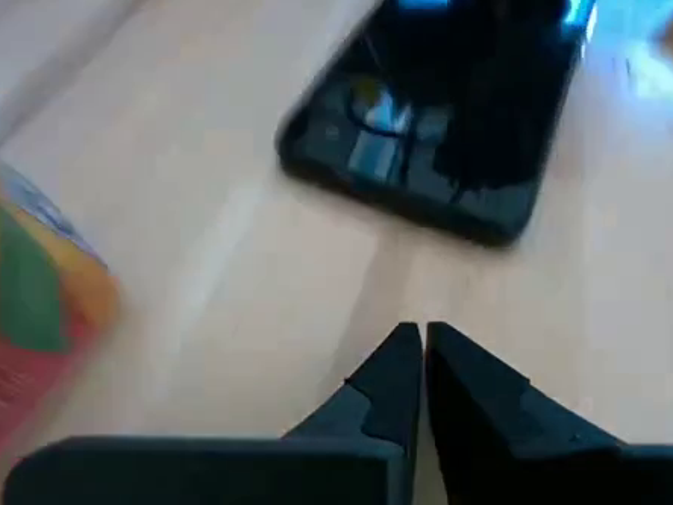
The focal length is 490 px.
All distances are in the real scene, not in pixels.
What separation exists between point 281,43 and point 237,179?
2.61 inches

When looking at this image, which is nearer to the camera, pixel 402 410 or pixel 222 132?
pixel 402 410

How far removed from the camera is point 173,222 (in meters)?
0.136

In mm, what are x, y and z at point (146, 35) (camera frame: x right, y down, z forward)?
(-67, -77, 181)

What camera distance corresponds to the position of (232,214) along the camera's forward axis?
0.451 ft

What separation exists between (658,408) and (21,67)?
21.2cm

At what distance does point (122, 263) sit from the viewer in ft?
0.417

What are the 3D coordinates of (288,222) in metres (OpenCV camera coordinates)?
(-0.013, -0.008, 0.137)

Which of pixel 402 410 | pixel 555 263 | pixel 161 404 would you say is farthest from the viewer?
pixel 555 263

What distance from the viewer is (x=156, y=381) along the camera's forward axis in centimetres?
10.9

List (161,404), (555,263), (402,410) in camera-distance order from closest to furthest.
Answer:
(402,410) < (161,404) < (555,263)

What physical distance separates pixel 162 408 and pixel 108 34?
13.9cm

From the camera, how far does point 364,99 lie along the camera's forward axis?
0.486 feet

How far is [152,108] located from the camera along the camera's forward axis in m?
0.160

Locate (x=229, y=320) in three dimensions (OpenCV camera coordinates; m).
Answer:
(-0.025, 0.016, 0.118)

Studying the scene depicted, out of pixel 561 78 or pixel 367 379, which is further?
pixel 561 78

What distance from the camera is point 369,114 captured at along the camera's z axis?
0.143 m

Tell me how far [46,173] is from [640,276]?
0.555ft

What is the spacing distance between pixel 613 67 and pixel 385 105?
10.2 centimetres

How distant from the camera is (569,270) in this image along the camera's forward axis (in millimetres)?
131

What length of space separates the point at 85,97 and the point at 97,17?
44 mm

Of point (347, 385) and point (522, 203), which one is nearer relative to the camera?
point (347, 385)

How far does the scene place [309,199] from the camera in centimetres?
14.1
